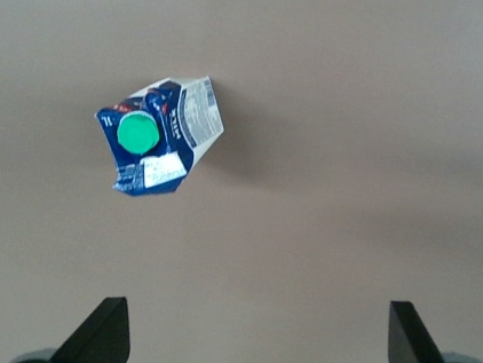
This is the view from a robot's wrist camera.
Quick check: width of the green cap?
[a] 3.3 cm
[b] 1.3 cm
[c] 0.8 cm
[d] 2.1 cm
a
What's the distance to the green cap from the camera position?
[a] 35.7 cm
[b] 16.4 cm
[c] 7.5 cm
a
